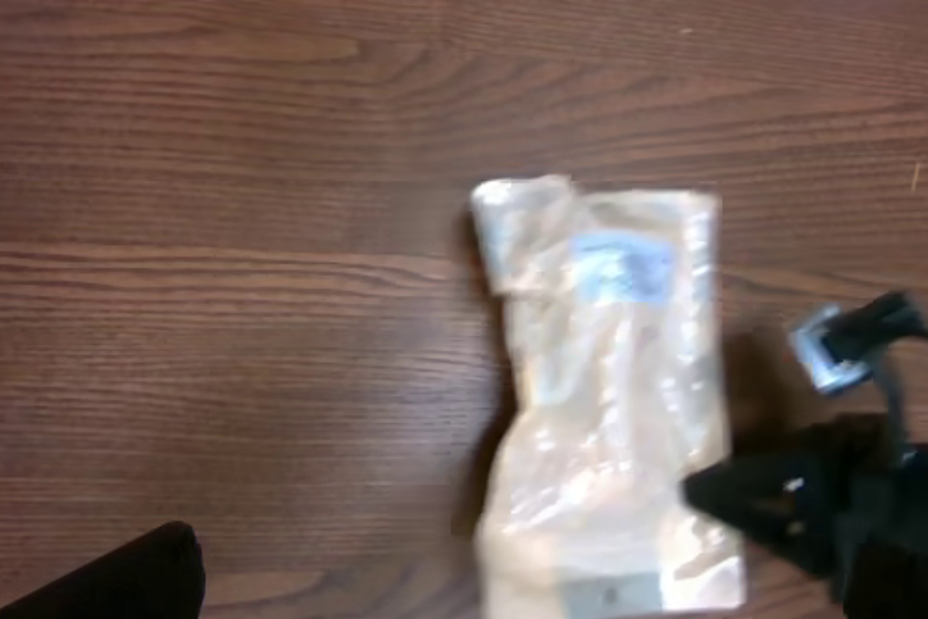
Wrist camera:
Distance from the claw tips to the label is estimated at 24.9 centimetres.
